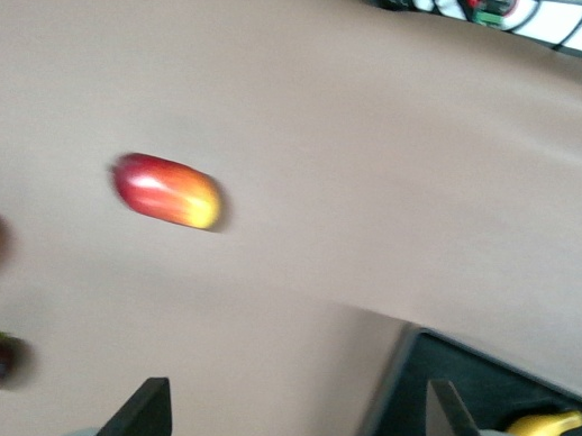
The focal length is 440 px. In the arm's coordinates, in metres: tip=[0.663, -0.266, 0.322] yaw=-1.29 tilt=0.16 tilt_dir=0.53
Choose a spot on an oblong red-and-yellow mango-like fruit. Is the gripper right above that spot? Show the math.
Oblong red-and-yellow mango-like fruit: at (166, 190)
Going straight down, the gripper lands at: (329, 312)
Offset right in the picture ≈ -0.163 m
Offset up in the picture ≈ 0.131 m
Picture right, in the arm's axes = (cos(yaw), sin(yaw)) = (cos(-1.29), sin(-1.29)) = (0.277, -0.961)
Picture up, in the arm's axes = (-sin(yaw), cos(yaw)) = (0.961, 0.277)
Move = offset right · picture right + offset up · picture up = -0.163 · (0.277, -0.961) + 0.131 · (0.961, 0.277) = (0.081, 0.193) m
Target = tip + move = (0.663, -0.266) + (0.081, 0.193) = (0.744, -0.073) m
Distance to move = √(0.081² + 0.193²) = 0.209 m
Lined up (within 0.02 m)? 0.209 ≥ 0.02, so no
